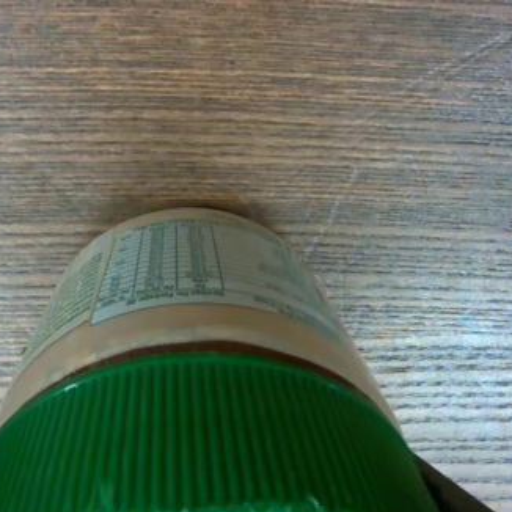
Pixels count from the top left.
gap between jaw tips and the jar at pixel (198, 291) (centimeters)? 3.7 cm away.
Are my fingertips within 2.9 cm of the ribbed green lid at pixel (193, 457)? no
